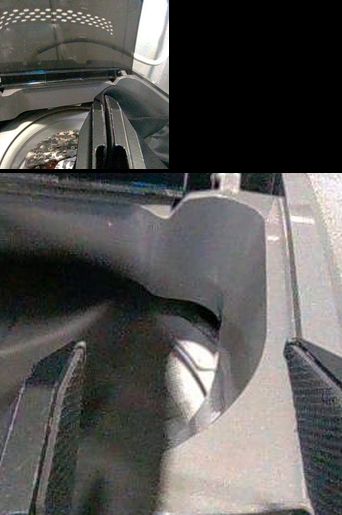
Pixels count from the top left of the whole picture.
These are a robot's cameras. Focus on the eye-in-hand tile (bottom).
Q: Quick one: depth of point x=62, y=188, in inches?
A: approximately 16.5 in
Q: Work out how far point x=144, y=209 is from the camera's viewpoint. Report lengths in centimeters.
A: approximately 40.1 cm
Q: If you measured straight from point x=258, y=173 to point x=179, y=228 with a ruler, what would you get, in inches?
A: approximately 3.1 in
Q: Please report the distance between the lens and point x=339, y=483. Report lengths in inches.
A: approximately 3.4 in
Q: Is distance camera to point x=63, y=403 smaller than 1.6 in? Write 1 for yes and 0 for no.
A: 0
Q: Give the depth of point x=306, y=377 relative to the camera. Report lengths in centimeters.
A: approximately 10.0 cm
